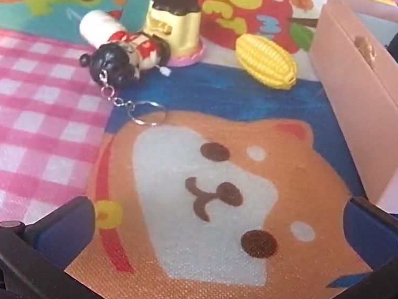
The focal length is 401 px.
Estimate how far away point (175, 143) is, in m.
0.22
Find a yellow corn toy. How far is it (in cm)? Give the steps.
Location: (266, 62)
Edges: (253, 78), (278, 44)
Apparent size = √((278 − 253)² + (78 − 44)²) = 42 px
Physical size ≈ 3.0 cm
Distance = focal length × physical size ÷ apparent size = 401 × 3.0 ÷ 42 = 28.6 cm
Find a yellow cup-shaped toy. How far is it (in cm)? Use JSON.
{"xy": [174, 25], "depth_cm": 28.7}
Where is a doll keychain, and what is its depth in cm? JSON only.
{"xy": [124, 60], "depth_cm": 24.3}
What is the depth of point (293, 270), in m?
0.16
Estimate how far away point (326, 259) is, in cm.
17.1
